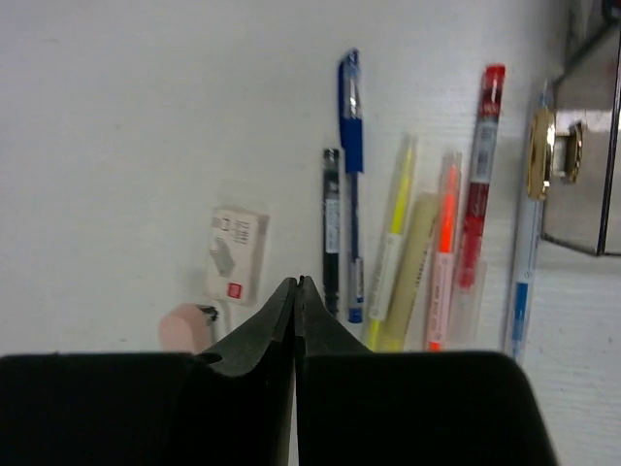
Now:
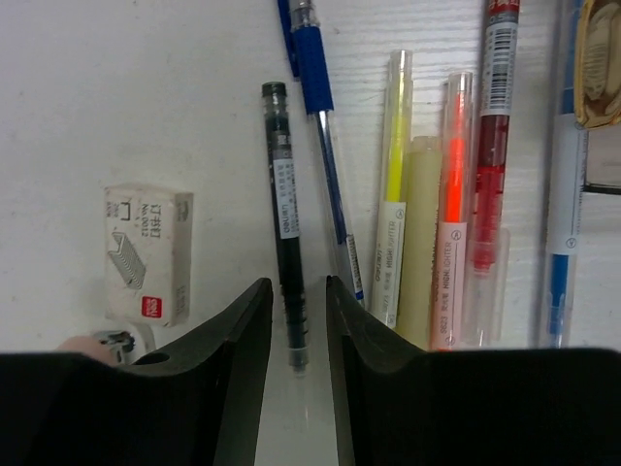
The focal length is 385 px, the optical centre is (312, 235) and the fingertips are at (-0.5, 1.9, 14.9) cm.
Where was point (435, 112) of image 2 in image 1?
[436, 176]
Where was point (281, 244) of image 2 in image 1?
[326, 256]
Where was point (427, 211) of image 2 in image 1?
[421, 243]
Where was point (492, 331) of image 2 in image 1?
[469, 333]
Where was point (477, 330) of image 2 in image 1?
[459, 331]
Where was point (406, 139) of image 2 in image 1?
[408, 193]
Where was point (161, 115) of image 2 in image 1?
[255, 162]
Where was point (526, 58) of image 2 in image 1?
[504, 146]
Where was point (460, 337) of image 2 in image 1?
[445, 334]
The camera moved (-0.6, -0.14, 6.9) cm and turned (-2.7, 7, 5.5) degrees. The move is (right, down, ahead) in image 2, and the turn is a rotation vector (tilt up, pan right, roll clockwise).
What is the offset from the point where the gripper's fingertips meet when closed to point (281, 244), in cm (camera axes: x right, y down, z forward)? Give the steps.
Same point in image 1: (326, 256)
Lens distortion: small
Corrected for the turn = (326, 256) rotated by (2.7, -7, -5.5) degrees = (280, 239)
Disparity in y = 239 − 244 = -5 px, too small to triangulate
Depth by eye ≈ 14.7 cm
Right of the camera = (x − centre x) × depth ÷ focal length = (281 − 312) × 14.7 ÷ 385 = -1.2 cm
Down from the camera = (y − centre y) × depth ÷ focal length = (244 − 235) × 14.7 ÷ 385 = 0.3 cm
From the fingertips = (right, down, depth) − fingertips = (-1.2, 0.3, 14.7) − (-0.5, 1.9, 14.9) = (-0.7, -1.6, -0.2) cm
If I closed now, would that point be between the fingertips? maybe
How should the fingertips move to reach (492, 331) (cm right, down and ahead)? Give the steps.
Same point in image 1: (469, 333)
Lens distortion: small
Corrected for the turn = (469, 333) rotated by (2.7, -7, -5.5) degrees = (423, 298)
Disparity in x = 423 − 492 = -69 px
Pixels from centre = 423 − 312 = 111 px
Depth = (focal length × move right − pixels from centre × move ahead) ÷ disparity = (385 × (-0.6) − 111 × 6.9) ÷ (-69) = (-231 − 765.9) ÷ (-69) = -996.9 ÷ (-69) = 14.4 cm
Right of the camera = (x − centre x) × depth ÷ focal length = (492 − 312) × 14.4 ÷ 385 = 6.7 cm
Down from the camera = (y − centre y) × depth ÷ focal length = (331 − 235) × 14.4 ÷ 385 = 3.6 cm
From the fingertips = (right, down, depth) − fingertips = (6.7, 3.6, 14.4) − (-0.5, 1.9, 14.9) = (7.2, 1.7, -0.5) cm
If I closed now, would that point be between the fingertips? no
